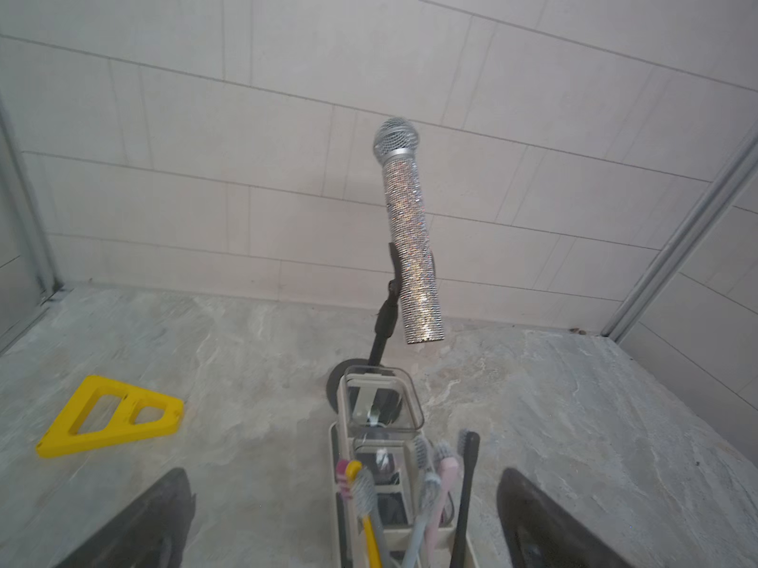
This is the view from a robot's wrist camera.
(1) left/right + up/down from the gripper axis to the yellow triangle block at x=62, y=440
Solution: 28.5cm left / 17.7cm down.
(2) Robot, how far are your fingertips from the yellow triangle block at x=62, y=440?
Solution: 37.3cm.
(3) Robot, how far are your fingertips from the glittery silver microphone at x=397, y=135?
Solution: 31.2cm.
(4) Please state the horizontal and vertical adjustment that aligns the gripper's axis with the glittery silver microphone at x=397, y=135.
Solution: 5.3cm right / 8.1cm up.
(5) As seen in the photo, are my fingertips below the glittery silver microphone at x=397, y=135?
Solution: Yes.
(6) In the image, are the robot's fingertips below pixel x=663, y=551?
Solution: No.
